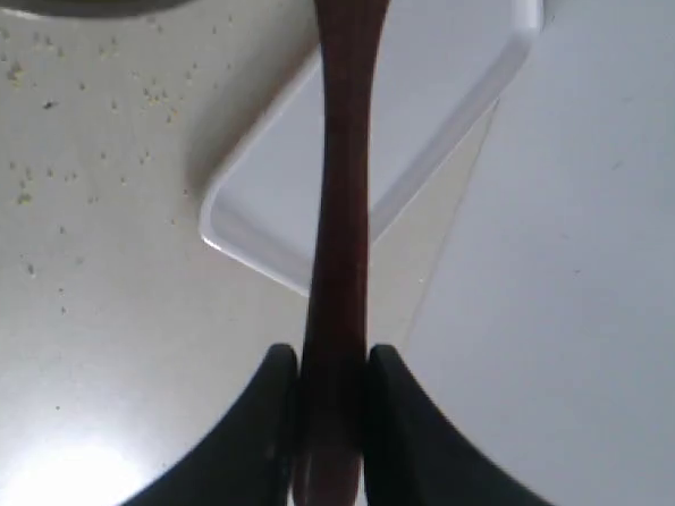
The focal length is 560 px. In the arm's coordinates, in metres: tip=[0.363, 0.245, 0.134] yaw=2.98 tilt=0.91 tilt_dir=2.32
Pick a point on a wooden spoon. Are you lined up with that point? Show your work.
Wooden spoon: at (351, 14)
Going straight down, the gripper lands at: (18, 92)
Gap right in the image ≈ 0.034 m
Gap up in the image ≈ 0.059 m
Image right, in the arm's axes = (cos(yaw), sin(yaw)) = (cos(2.98), sin(2.98)) = (-0.987, 0.161)
Image up, in the arm's axes = (-sin(yaw), cos(yaw)) = (-0.161, -0.987)
Move = gap right · image right + gap up · image up = 0.034 · (-0.987, 0.161) + 0.059 · (-0.161, -0.987) = (-0.043, -0.053) m
New position = tip + move = (0.363, 0.245) + (-0.043, -0.053) = (0.320, 0.192) m
Distance to move = √((-0.043)² + (-0.053)²) = 0.068 m
Lined up (within 0.02 m)? 0.068 ≥ 0.02, so no
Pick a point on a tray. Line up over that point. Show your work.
Tray: at (456, 44)
Going straight down, the gripper lands at: (18, 92)
Gap right in the image ≈ 0.252 m
Gap up in the image ≈ -0.081 m (measured parallel to the ground, though from here the point appears above the landing spot)
Image right, in the arm's axes = (cos(yaw), sin(yaw)) = (cos(2.98), sin(2.98)) = (-0.987, 0.161)
Image up, in the arm's axes = (-sin(yaw), cos(yaw)) = (-0.161, -0.987)
Move = gap right · image right + gap up · image up = 0.252 · (-0.987, 0.161) + (-0.081) · (-0.161, -0.987) = (-0.236, 0.121) m
New position = tip + move = (0.363, 0.245) + (-0.236, 0.121) = (0.127, 0.366) m
Distance to move = √((-0.236)² + 0.121²) = 0.265 m
Lined up already (within 0.02 m)? 0.265 ≥ 0.02, so no
